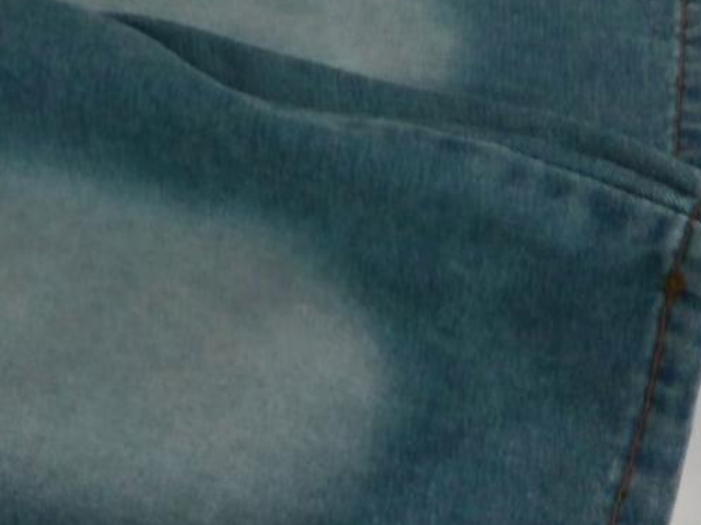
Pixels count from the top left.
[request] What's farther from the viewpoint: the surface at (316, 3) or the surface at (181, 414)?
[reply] surface at (316, 3)
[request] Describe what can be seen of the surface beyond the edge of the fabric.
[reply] Only a small pale, whitish area shows at the lower right, beyond the edge of the fabric.
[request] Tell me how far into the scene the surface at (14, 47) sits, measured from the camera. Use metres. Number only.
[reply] 0.26
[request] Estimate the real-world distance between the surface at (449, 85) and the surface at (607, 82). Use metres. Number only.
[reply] 0.05
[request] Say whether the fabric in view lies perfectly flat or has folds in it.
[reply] The fabric has a fold running across it rather than lying perfectly flat.
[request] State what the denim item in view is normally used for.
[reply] Wearing as clothing
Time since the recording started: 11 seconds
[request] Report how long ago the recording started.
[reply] The recording started 11 seconds ago.
